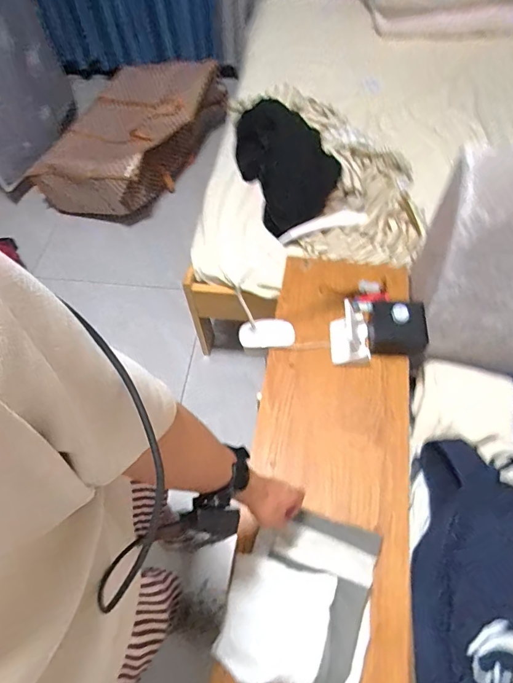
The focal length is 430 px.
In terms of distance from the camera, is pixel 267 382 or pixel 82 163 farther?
pixel 82 163

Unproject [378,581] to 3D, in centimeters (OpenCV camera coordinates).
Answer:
(20.4, 40.1, 72.0)

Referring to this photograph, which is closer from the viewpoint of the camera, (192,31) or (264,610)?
(264,610)

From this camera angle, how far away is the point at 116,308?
1.963 metres

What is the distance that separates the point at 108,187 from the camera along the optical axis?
188.6 centimetres

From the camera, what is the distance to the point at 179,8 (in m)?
2.064

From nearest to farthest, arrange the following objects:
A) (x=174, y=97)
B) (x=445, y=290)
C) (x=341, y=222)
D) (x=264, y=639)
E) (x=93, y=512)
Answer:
(x=93, y=512) < (x=264, y=639) < (x=341, y=222) < (x=445, y=290) < (x=174, y=97)

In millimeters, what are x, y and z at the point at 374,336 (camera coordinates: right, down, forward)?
(256, -10, 940)

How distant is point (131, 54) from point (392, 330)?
2.296 m

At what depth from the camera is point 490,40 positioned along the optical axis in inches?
67.18

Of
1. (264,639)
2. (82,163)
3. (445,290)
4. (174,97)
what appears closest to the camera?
(264,639)

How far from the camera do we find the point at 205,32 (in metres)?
2.353

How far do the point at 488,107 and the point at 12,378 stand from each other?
215.5 centimetres

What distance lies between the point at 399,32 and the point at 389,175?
1049mm

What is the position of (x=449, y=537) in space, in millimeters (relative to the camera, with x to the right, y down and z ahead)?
(365, 372, 817)

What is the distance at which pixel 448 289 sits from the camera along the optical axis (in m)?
0.867

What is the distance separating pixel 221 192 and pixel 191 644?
1.334m

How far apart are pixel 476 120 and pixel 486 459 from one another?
1526 millimetres

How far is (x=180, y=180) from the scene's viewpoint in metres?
2.152

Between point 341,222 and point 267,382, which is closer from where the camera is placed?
point 341,222

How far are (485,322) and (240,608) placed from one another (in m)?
0.735

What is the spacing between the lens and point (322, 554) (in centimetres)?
70.3

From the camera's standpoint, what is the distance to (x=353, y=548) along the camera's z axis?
708 millimetres
